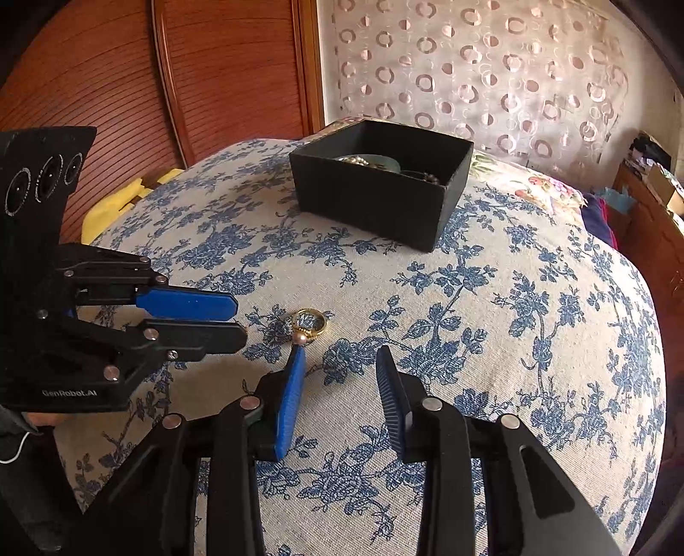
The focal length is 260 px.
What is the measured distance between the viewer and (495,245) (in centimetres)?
19.1

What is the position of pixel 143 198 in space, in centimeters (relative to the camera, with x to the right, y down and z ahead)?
(-30.8, -14.0, 30.9)

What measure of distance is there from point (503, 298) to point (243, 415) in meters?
0.17

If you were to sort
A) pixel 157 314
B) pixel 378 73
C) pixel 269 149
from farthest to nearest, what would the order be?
pixel 378 73
pixel 269 149
pixel 157 314

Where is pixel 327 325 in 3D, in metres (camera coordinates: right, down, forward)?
(-0.008, 0.021, 0.154)

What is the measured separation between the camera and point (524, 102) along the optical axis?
112.0cm

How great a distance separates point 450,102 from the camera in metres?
1.44

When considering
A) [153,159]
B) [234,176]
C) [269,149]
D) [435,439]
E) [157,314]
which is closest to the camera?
[435,439]

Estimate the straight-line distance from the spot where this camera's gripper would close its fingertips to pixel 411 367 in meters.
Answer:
0.04

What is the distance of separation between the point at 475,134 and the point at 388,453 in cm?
210.1

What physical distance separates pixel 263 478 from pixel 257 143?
1.517 feet

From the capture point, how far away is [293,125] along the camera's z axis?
1.13m

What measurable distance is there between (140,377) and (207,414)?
0.05 metres

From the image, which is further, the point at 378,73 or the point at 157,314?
the point at 378,73

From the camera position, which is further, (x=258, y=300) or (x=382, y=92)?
(x=382, y=92)

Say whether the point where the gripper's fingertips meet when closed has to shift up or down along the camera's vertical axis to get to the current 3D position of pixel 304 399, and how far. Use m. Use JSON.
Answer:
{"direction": "down", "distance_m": 0.020}

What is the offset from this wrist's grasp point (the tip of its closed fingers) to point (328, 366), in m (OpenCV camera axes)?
(-0.008, 0.005, 0.007)

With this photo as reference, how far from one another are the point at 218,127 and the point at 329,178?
36.51 inches

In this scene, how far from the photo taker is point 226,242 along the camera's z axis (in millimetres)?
211

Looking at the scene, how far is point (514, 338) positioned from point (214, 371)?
0.18 meters

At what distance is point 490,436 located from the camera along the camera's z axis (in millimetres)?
64

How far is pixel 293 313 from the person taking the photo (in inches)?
6.30

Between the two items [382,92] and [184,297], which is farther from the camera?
[382,92]

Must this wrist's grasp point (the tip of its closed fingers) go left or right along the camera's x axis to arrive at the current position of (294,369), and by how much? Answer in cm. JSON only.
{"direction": "left", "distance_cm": 1.9}

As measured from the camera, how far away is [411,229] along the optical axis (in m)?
0.18

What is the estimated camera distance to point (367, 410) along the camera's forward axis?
11.9 centimetres

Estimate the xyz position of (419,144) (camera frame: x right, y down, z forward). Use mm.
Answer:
(82, -150, 238)
